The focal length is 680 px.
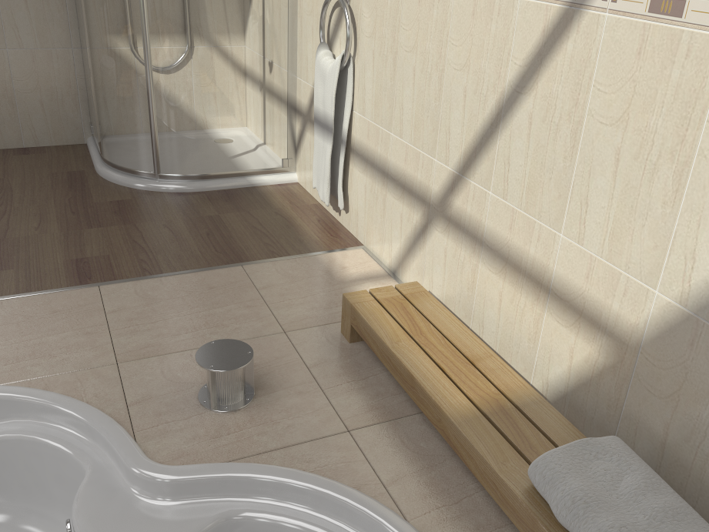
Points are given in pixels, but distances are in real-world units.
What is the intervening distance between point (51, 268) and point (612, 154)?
1.92 metres

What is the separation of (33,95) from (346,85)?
6.16 feet

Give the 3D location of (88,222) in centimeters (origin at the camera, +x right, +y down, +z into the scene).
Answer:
(-109, -18, 281)

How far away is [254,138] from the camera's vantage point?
322cm

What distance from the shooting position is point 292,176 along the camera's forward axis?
3362 mm

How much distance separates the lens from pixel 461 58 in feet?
6.35

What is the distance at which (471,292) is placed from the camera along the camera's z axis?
2.05 meters

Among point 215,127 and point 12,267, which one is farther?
point 215,127

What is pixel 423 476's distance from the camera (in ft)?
5.23

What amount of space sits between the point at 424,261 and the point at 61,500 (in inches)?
50.8

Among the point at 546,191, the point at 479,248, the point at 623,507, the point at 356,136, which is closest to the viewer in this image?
the point at 623,507

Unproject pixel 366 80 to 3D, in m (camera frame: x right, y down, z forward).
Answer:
(0.04, -0.68, 2.52)

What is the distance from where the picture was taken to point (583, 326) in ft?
5.32

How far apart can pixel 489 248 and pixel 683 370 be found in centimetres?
69

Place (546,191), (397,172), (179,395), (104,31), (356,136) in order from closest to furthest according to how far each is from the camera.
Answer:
(546,191), (179,395), (397,172), (356,136), (104,31)

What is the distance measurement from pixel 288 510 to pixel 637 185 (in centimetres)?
104

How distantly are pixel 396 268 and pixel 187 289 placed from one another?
746 mm

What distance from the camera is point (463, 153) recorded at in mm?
1994

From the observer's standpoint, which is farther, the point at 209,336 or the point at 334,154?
the point at 334,154

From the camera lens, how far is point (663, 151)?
134 centimetres

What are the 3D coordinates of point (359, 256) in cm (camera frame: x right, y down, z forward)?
(2, -4, 265)

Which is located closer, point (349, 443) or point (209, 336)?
point (349, 443)

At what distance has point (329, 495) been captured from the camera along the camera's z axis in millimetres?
1508
